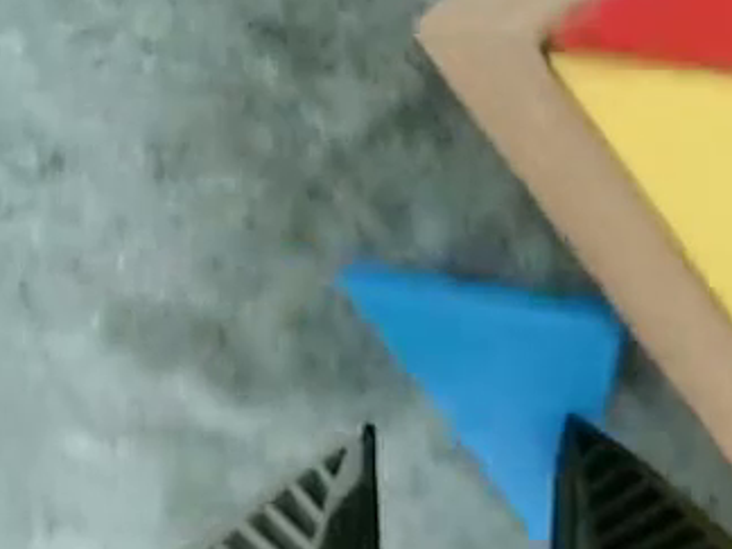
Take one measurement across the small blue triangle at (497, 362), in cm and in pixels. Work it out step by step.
Actual span ~ 2.1 cm
Endpoints: (439, 408), (582, 298)
Apparent span = sqrt((582 - 439)**2 + (408 - 298)**2) = 180 px
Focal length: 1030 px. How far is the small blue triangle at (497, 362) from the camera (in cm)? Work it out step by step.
Depth = focal length * actual span / apparent span = 1030 * 2.1 / 180 = 12.0 cm
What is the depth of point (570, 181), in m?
0.106
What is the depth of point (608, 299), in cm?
11.8
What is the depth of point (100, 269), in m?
0.118
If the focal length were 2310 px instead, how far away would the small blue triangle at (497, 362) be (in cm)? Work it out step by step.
Depth = focal length * actual span / apparent span = 2310 * 2.1 / 180 = 26.9 cm
